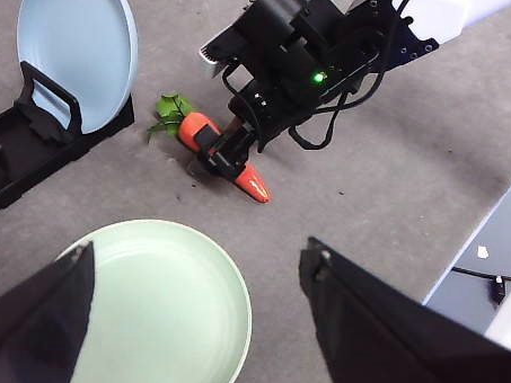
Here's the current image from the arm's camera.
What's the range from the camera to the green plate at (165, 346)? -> Around 458 millimetres
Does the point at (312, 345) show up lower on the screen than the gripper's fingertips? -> Yes
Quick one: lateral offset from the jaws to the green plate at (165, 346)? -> Left: 31 millimetres
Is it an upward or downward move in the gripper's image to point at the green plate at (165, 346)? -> Down
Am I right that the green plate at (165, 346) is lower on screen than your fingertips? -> Yes
